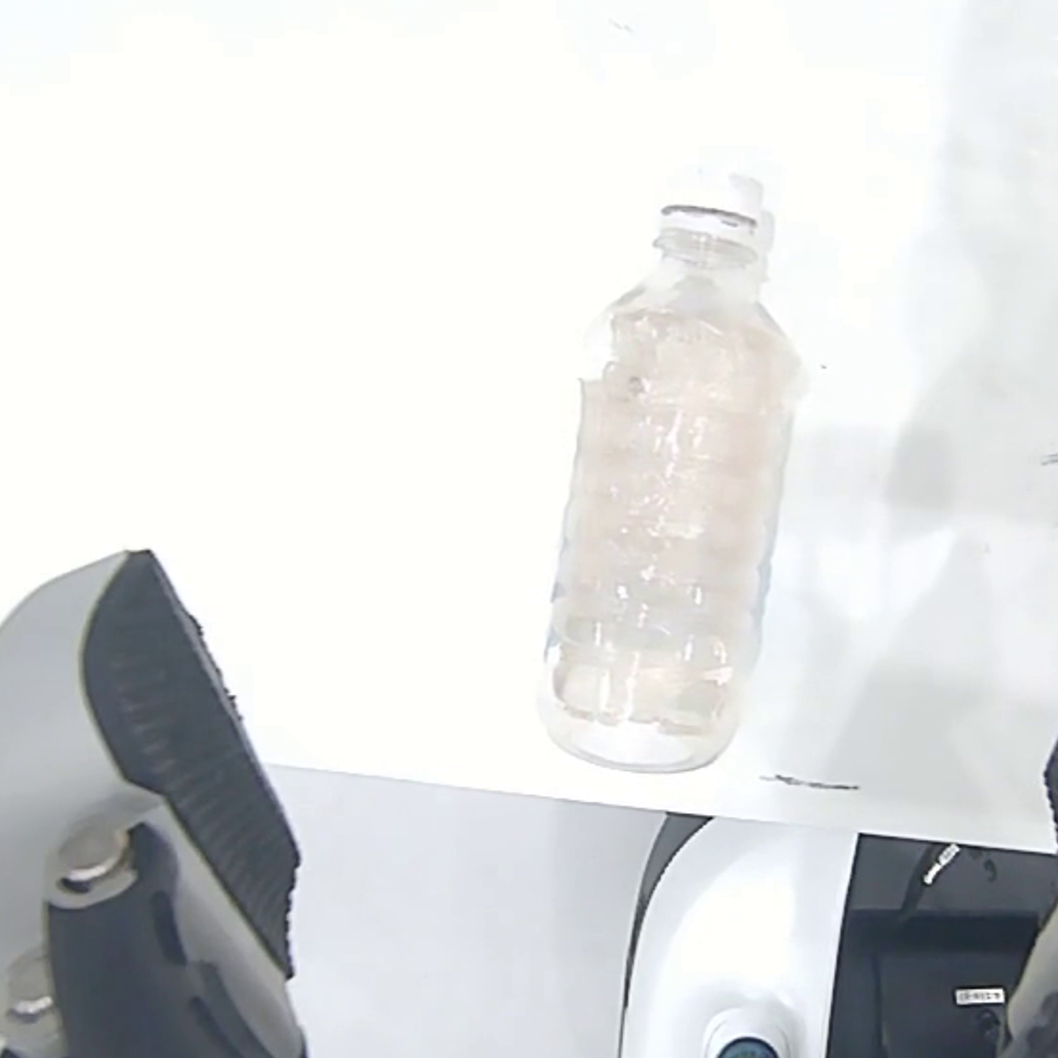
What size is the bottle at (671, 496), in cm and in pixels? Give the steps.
Actual span ≈ 20.0 cm
Endpoints: (627, 768), (724, 176)
Span in pixels = √((724 − 627)² + (768 − 176)²) = 600 px
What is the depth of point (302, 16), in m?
0.295
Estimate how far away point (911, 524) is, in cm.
32.1
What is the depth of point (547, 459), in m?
0.322
